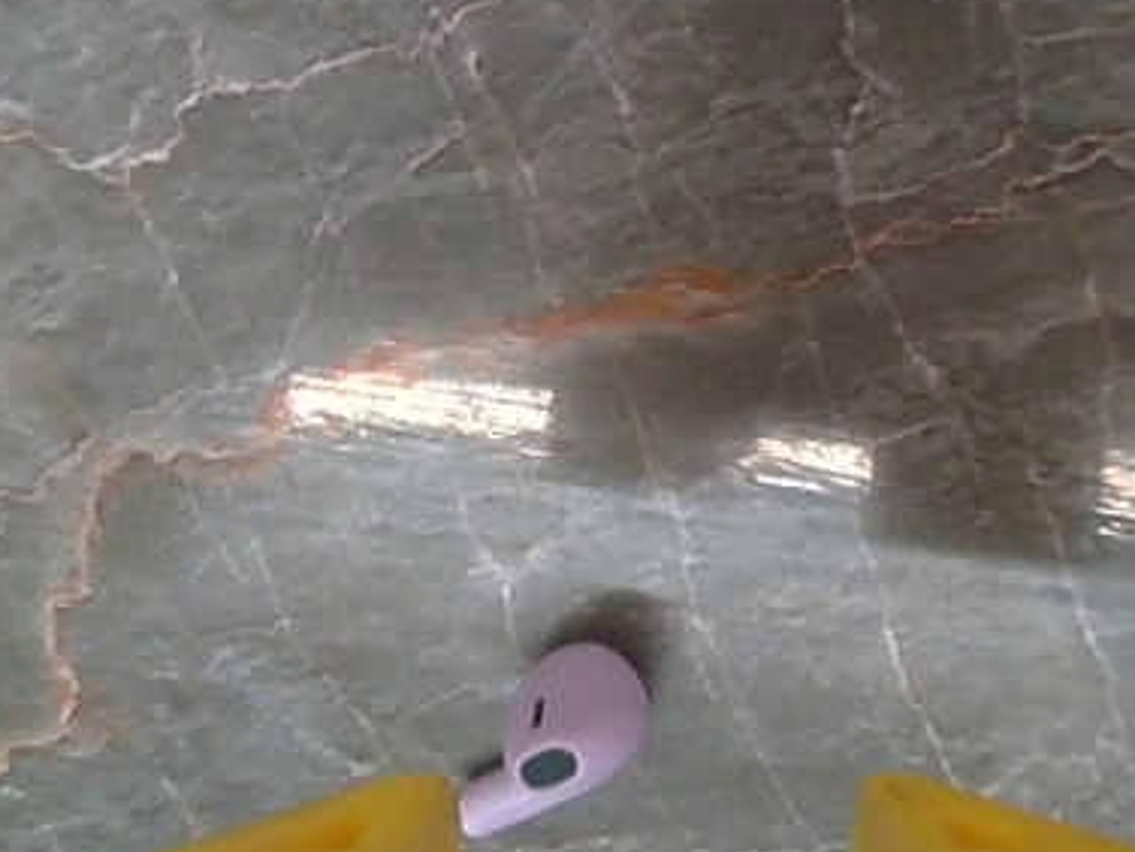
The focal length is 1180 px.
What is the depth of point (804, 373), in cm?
11.0
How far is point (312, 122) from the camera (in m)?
0.110
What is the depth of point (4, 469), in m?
0.134
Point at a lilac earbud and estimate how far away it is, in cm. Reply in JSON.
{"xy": [581, 708], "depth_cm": 11.6}
